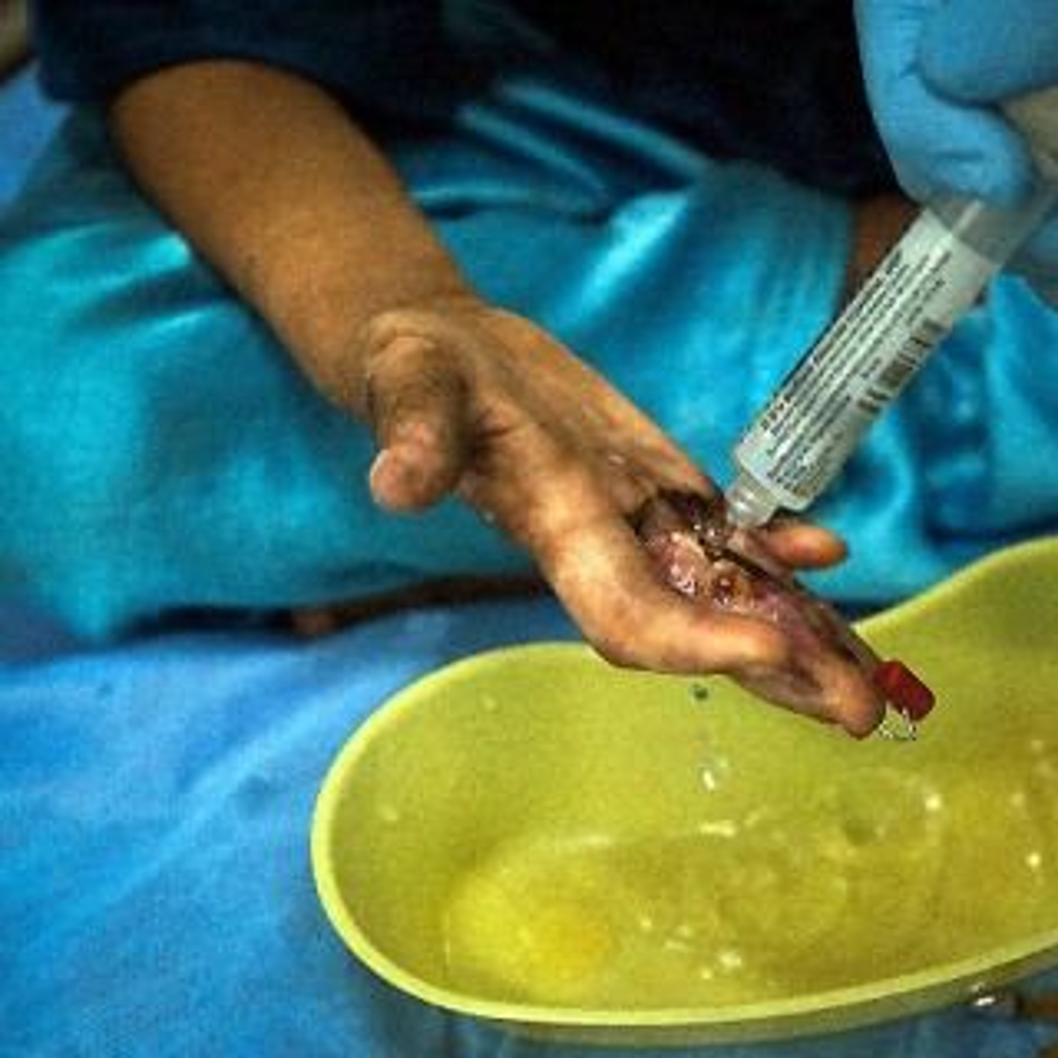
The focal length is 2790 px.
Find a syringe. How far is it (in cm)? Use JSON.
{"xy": [877, 345], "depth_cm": 62.4}
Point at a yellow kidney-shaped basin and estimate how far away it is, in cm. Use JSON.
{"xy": [778, 821], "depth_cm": 71.3}
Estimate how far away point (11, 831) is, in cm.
71.4
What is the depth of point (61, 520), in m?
0.745
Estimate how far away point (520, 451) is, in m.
0.654
